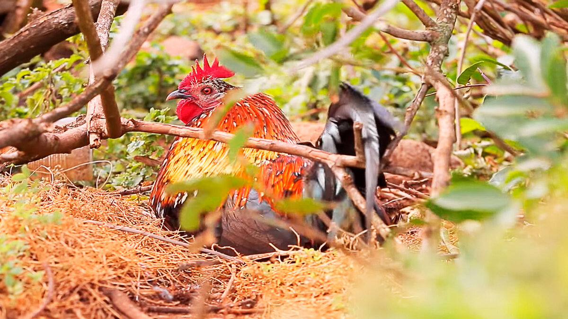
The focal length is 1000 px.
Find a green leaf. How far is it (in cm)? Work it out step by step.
Pixel: (469, 201)
Edge pixels: (427, 205), (510, 198)
Apparent span = √((510 - 427)² + (205 - 198)²) = 83 px
Physical span ≈ 6.9 cm
Distance = focal length · physical span / apparent span = 1000 · 6.9 / 83 = 83.1 cm
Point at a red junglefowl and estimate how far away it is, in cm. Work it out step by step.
Pixel: (270, 164)
Edge pixels: (164, 161), (378, 161)
Apparent span = 378 - 164 = 214 px
Physical span ≈ 27.6 cm
Distance = focal length · physical span / apparent span = 1000 · 27.6 / 214 = 129.0 cm
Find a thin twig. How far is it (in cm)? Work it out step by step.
Pixel: (162, 239)
Edge pixels: (83, 220), (243, 262)
Apparent span = √((243 - 83)² + (262 - 220)²) = 165 px
Physical span ≈ 19.4 cm
Distance = focal length · physical span / apparent span = 1000 · 19.4 / 165 = 117.6 cm
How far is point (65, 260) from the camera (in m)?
1.009
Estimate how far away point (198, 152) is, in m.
1.376
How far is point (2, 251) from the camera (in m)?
0.957
